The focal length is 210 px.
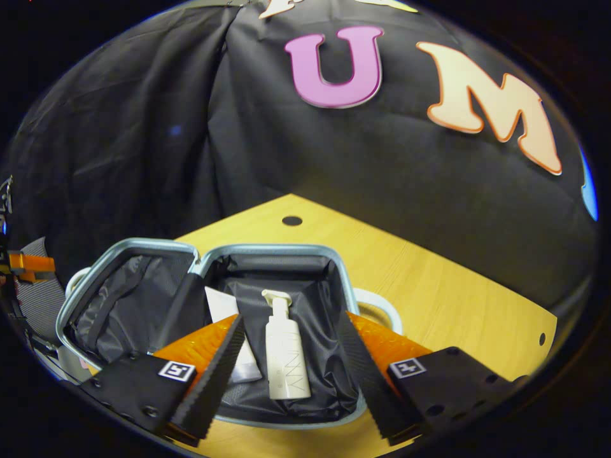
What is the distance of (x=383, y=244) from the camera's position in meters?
0.475

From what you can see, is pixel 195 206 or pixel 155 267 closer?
pixel 155 267

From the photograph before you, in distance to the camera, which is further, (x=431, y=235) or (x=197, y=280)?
(x=431, y=235)

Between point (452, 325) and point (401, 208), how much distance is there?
1.069ft

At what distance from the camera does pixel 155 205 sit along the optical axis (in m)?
0.642

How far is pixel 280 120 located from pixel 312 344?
2.083 feet

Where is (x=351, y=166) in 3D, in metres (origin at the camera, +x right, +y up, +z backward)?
(0.118, 0.181, -0.490)

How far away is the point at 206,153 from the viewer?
2.423ft

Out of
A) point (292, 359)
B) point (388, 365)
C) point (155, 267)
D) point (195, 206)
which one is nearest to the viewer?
point (388, 365)

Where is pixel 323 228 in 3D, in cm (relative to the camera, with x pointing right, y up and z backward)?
(4.8, 0.1, -52.9)

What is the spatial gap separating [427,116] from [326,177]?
335 millimetres

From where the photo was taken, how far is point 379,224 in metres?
0.523

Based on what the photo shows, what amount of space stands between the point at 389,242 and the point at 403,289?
0.539 ft

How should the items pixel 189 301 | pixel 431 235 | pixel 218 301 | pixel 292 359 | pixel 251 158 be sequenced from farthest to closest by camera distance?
pixel 251 158
pixel 431 235
pixel 218 301
pixel 189 301
pixel 292 359

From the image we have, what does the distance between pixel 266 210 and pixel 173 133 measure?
526 millimetres

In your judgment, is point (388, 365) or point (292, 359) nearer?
point (388, 365)

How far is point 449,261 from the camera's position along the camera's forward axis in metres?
0.416

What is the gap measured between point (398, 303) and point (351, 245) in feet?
0.636

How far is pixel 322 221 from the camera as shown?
55.8 cm

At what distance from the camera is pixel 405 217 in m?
0.460

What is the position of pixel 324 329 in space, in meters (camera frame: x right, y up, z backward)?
(0.028, -0.158, -0.249)

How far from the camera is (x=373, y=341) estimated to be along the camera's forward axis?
93mm

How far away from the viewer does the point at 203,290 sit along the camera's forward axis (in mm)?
256
